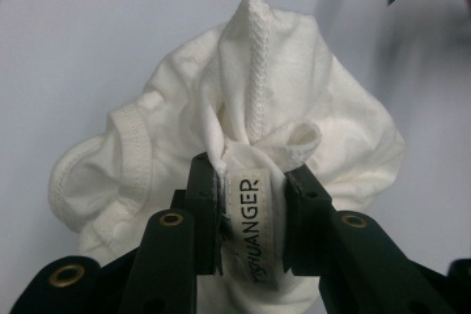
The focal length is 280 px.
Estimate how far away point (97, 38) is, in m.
0.278
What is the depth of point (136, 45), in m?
0.280
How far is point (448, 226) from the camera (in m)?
0.254
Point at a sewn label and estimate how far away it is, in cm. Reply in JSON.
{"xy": [257, 264], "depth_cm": 9.3}
